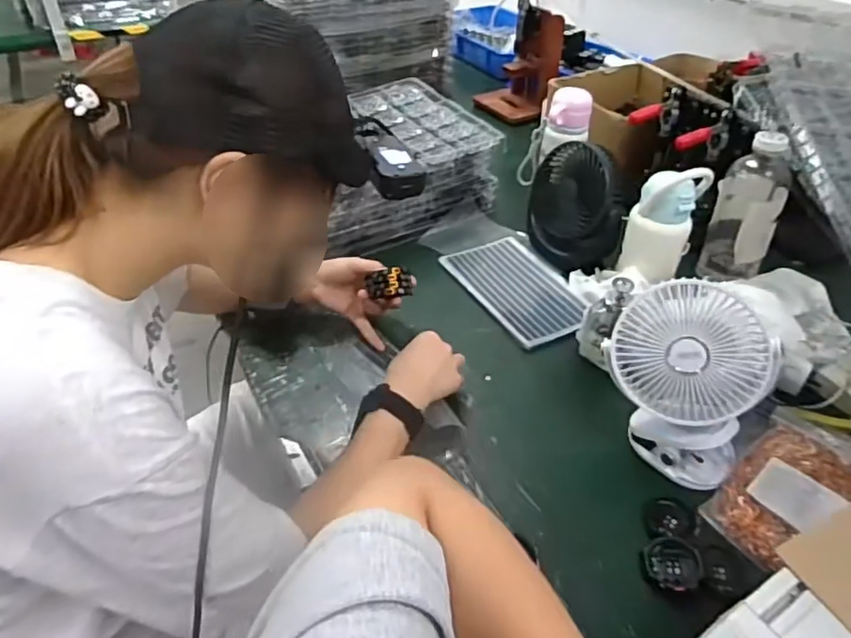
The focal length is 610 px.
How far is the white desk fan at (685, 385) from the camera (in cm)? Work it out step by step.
Edges: (694, 279), (694, 491)
True size ~ 22.0 cm
Size in pixels = 491 - 279 = 212 px
Distance from the camera = focal length * true size / size in pixels = 610 * 22.0 / 212 = 63.3 cm
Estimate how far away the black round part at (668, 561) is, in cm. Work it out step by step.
Edges: (641, 565), (703, 565)
True size ~ 5.8 cm
Size in pixels = 703 - 641 = 62 px
Distance from the camera = focal length * true size / size in pixels = 610 * 5.8 / 62 = 57.1 cm
